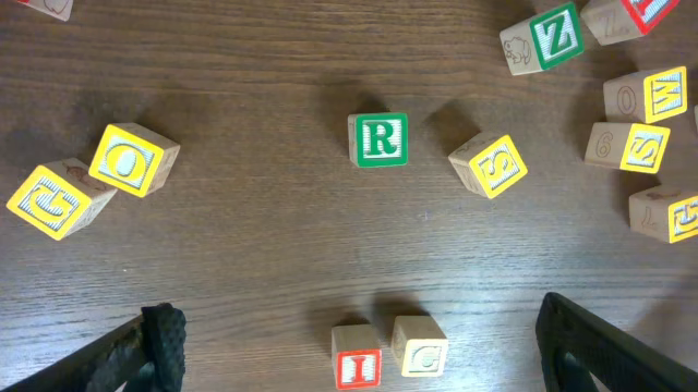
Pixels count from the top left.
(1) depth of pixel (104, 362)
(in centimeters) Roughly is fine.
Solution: 7 cm
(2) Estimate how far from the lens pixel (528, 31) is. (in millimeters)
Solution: 206 mm
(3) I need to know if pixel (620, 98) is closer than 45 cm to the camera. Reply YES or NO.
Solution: YES
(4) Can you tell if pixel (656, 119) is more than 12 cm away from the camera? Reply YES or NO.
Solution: YES
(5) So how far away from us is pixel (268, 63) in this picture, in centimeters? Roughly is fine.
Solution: 22 cm
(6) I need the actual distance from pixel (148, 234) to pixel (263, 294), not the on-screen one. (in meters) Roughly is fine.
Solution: 0.08 m
